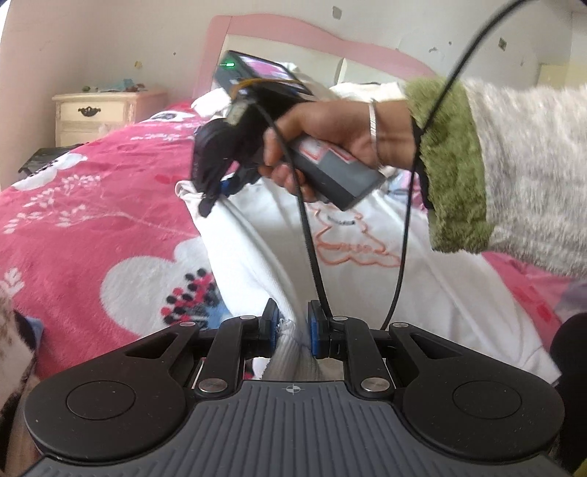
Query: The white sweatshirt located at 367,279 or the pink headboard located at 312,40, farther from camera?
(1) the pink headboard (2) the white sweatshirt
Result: 1
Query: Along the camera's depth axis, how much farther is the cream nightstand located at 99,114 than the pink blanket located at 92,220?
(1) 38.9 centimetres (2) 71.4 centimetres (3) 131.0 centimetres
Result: 2
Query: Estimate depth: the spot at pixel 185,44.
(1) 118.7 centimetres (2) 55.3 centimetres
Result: 1
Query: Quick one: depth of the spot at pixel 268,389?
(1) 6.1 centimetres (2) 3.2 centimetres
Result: 1
